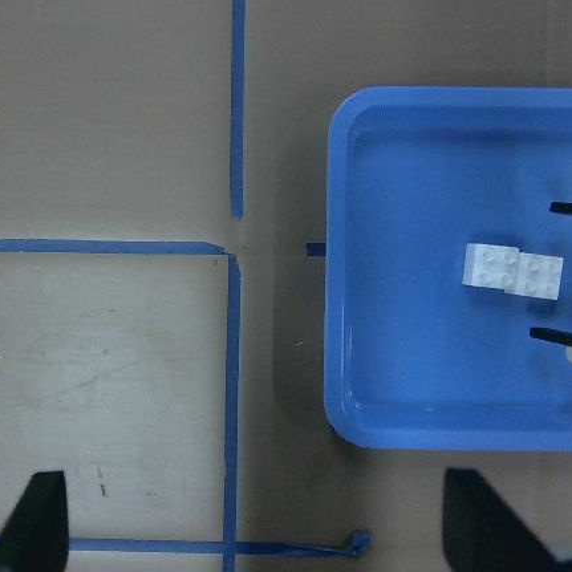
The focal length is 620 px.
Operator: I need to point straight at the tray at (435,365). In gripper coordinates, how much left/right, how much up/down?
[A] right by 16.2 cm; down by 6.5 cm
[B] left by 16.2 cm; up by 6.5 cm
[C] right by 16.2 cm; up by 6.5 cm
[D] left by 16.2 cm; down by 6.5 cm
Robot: [A]
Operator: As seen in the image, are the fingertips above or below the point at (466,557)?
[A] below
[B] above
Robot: [B]
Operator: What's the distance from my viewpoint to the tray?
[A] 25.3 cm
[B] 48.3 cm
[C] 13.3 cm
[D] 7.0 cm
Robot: [B]
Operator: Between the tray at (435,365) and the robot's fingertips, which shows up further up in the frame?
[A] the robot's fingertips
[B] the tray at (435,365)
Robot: [B]
